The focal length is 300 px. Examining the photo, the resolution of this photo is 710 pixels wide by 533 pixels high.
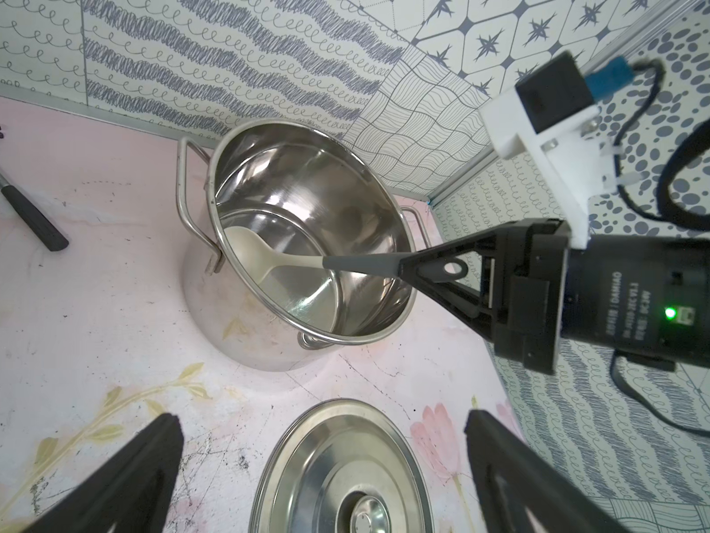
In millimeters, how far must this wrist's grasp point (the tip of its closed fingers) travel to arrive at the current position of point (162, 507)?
50

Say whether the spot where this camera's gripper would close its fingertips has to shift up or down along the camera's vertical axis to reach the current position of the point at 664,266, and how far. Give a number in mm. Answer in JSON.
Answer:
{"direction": "up", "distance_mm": 48}

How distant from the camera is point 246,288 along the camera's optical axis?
0.234 metres

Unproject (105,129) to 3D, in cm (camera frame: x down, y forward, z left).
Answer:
(-18.1, 37.8, 35.1)

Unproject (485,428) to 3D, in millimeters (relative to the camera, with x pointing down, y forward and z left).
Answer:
(44, 92, -37)

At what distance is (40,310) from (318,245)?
36.3 cm

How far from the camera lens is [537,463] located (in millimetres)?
77

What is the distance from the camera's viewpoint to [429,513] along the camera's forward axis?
442 millimetres

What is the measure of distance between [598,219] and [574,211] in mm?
606

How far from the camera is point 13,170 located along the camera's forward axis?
29.2 cm

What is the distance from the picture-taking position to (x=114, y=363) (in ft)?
0.936

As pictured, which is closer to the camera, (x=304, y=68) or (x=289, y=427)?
(x=289, y=427)

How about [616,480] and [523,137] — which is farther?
[616,480]

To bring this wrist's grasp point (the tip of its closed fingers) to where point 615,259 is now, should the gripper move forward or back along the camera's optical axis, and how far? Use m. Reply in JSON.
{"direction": "forward", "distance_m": 0.062}

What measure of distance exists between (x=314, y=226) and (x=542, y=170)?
0.380m

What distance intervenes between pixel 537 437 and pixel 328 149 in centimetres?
73.0

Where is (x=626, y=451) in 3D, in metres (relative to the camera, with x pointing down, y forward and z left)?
(0.314, 0.606, -0.486)

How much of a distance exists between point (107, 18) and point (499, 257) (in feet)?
1.592

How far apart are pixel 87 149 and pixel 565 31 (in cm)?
78.3

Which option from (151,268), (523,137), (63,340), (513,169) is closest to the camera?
(523,137)

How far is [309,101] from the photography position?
504 mm

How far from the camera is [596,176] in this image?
6.76 inches

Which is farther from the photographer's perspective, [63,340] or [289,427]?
[289,427]

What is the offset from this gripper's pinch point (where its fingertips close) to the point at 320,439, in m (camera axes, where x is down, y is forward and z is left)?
(0.158, 0.288, 0.036)

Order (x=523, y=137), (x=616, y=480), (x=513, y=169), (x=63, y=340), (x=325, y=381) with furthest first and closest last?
1. (x=513, y=169)
2. (x=616, y=480)
3. (x=325, y=381)
4. (x=63, y=340)
5. (x=523, y=137)

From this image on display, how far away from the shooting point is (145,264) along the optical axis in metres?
0.341

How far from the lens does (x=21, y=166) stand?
0.982ft
